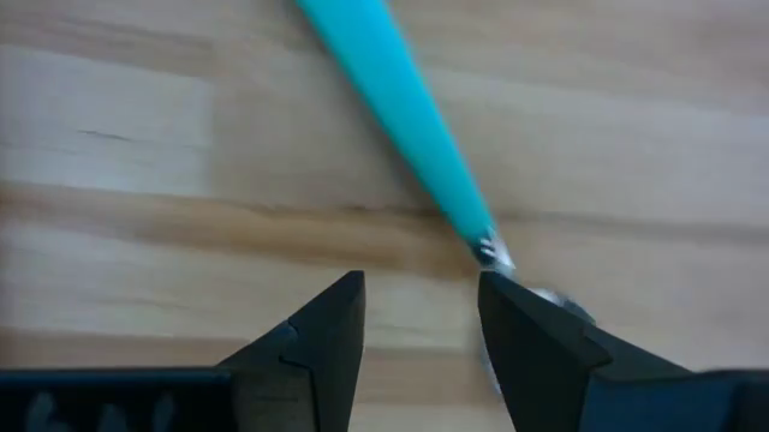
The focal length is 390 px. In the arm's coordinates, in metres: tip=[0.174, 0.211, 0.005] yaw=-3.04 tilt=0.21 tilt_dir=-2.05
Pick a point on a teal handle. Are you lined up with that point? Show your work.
Teal handle: pixel (397, 119)
Where the gripper would land: (414, 271)
Error right in the picture ≈ -0.007 m
Error up in the picture ≈ 0.046 m
Picture right, in the arm's axes = (cos(yaw), sin(yaw)) = (cos(-3.04), sin(-3.04)) = (-0.995, -0.101)
Picture up, in the arm's axes = (-sin(yaw), cos(yaw)) = (0.101, -0.995)
Move = error right * picture right + error up * picture up = -0.007 * (-0.995, -0.101) + 0.046 * (0.101, -0.995) = (0.012, -0.045) m
New position = tip + move = (0.174, 0.211) + (0.012, -0.045) = (0.186, 0.166) m
Distance to move = sqrt(0.012^2 + (-0.045)^2) = 0.047 m
Lined up (within 0.02 m)? 0.047 >= 0.02, so no
